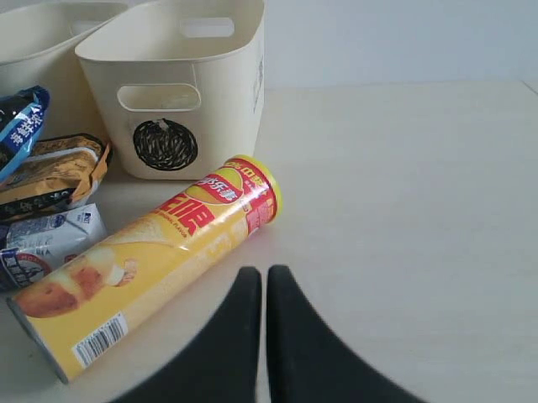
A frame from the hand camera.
If one sentence says the yellow-orange tube is not left of centre and another says the yellow-orange tube is not right of centre, which sentence is correct, the second or the first? the second
Would a leftward sideways sweep of the gripper, in the camera's view, be the direction that could clip the yellow-orange tube? yes
